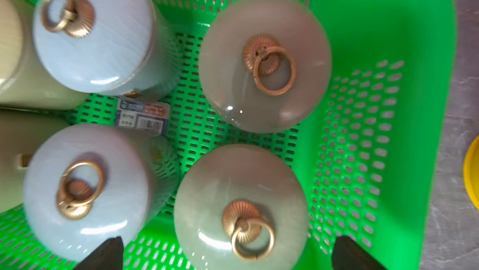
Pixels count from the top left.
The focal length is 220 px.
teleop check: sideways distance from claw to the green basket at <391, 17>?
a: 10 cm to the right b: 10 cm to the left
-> a
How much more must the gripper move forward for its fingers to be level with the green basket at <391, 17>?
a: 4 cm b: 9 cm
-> b
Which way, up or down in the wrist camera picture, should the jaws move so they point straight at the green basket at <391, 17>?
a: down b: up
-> b
